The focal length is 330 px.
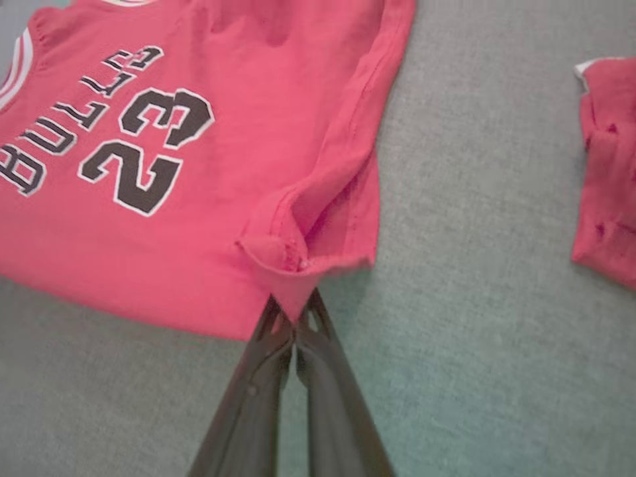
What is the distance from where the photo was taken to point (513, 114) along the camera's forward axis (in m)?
0.198

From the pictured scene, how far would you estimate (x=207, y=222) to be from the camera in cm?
18.2

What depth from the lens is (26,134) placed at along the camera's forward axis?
235 mm

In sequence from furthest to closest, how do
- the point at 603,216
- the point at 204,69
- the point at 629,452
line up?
the point at 204,69 > the point at 603,216 > the point at 629,452

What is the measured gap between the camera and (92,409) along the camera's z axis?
0.166m

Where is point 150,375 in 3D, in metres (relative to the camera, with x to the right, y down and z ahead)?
(-0.092, 0.075, 0.166)

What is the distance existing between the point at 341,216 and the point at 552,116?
132mm

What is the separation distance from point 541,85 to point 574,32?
0.204ft

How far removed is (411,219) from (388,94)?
3.50 inches

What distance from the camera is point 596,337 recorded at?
0.144 m

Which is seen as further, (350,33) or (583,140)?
(350,33)

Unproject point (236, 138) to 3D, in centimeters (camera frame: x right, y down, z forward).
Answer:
(-5.2, -6.3, 21.0)

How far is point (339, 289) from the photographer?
0.166m

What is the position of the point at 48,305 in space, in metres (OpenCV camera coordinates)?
(-0.175, 0.043, 0.193)

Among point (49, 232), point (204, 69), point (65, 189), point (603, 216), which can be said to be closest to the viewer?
point (603, 216)

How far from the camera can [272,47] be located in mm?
247

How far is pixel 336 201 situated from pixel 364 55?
0.110m

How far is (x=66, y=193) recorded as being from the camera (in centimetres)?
20.3

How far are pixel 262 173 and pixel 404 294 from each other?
0.103m

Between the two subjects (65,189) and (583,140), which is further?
(65,189)

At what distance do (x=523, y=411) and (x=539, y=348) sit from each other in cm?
2.8

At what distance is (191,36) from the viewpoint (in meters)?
0.252
